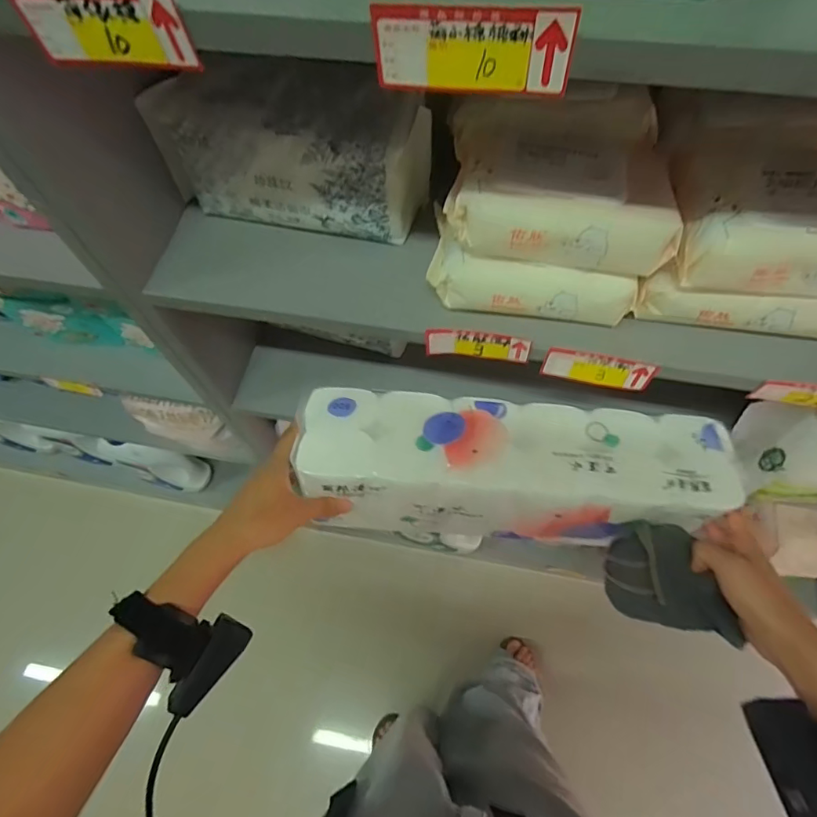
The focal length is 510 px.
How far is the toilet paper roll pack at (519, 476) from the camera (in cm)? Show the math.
Edges: (291, 456), (743, 485)
True span ≈ 43.7 cm
Span in the image = √((743 − 291)² + (485 − 456)²) = 453 px
Distance = focal length × true span ÷ span in the image = 510 × 43.7 ÷ 453 = 49.2 cm
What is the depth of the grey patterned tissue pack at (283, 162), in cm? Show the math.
Edges: (136, 106), (431, 155)
True span ≈ 26.6 cm
Span in the image = √((431 − 136)² + (155 − 106)²) = 299 px
Distance = focal length × true span ÷ span in the image = 510 × 26.6 ÷ 299 = 45.4 cm
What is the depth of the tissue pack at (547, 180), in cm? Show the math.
Edges: (442, 212), (679, 212)
True span ≈ 17.8 cm
Span in the image = 679 − 442 = 237 px
Distance = focal length × true span ÷ span in the image = 510 × 17.8 ÷ 237 = 38.3 cm
